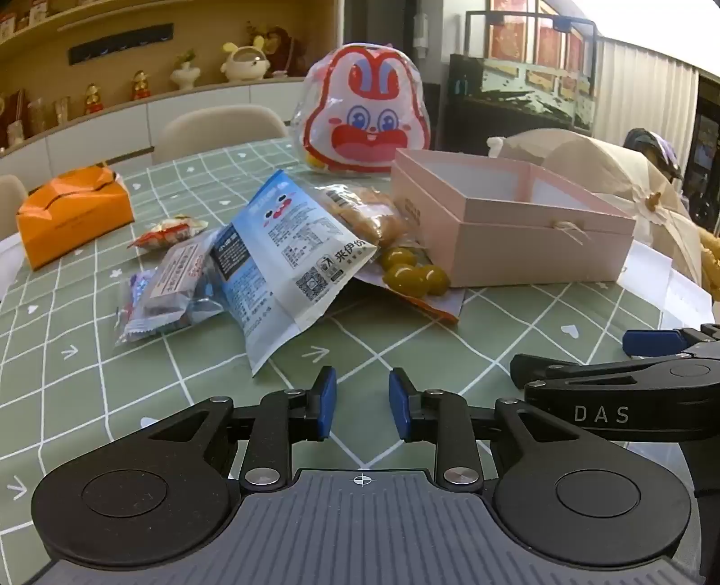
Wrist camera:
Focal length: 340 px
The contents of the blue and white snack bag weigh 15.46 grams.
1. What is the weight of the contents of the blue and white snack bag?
15.46 grams
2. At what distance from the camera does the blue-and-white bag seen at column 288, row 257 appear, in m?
0.184 meters
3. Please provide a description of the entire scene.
A black and grey gripper with blue fingertips is positioned before a table covered in a green cloth with white grid lines. On the table are several snack packets, some round green fruits, an orange box, an open pink box and a bag bearing a red and white cartoon face. Behind the table are chairs, a counter with decorative figurines and a large glass tank.
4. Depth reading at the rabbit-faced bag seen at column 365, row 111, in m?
0.430 meters
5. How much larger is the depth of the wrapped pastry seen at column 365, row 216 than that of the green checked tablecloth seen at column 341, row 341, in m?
0.043 meters
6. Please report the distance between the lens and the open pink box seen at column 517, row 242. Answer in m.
0.224 meters
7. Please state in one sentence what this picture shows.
A two-fingered gripper faces a table with a green checked cloth, on which snack packets, small green fruits and boxes are placed.
